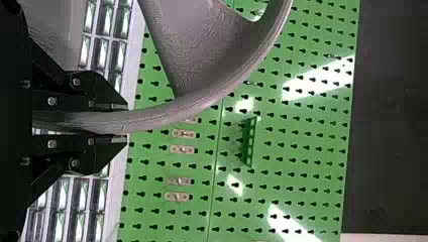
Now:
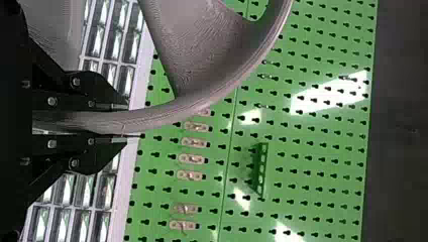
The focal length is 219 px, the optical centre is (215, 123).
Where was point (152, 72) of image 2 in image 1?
[144, 50]
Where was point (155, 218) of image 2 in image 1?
[151, 190]
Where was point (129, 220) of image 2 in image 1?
[126, 192]
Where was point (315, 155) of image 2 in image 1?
[301, 130]
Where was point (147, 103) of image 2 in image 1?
[140, 81]
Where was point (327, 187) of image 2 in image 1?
[312, 159]
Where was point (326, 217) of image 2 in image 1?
[311, 187]
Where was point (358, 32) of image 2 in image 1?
[343, 12]
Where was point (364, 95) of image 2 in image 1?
[348, 72]
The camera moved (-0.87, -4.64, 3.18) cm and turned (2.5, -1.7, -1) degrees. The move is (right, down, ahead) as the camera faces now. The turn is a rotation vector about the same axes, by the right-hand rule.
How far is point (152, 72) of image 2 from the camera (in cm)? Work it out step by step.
Same point in image 1: (144, 50)
Lens distortion: small
Without the rotation = (144, 50) rotated by (-2.5, 1.7, 1) degrees = (153, 60)
Disparity in y = 60 - 72 = -12 px
Pixels from centre = 60 - 123 = -63 px
Depth = (focal length * move down - pixels from centre * move ahead) / disparity = (219 * (-4.64) - (-63) * 3.18) / (-12) = (-1016.16 - (-200.34)) / (-12) = -815.82 / (-12) = 68.0 cm
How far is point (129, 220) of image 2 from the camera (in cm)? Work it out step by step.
Same point in image 1: (126, 192)
Lens distortion: small
Without the rotation = (126, 192) rotated by (-2.5, 1.7, 1) degrees = (131, 200)
Disparity in y = 200 - 220 = -20 px
Pixels from centre = 200 - 123 = 77 px
Depth = (focal length * move down - pixels from centre * move ahead) / disparity = (219 * (-4.64) - 77 * 3.18) / (-20) = (-1016.16 - 244.86) / (-20) = -1261.02 / (-20) = 63.1 cm
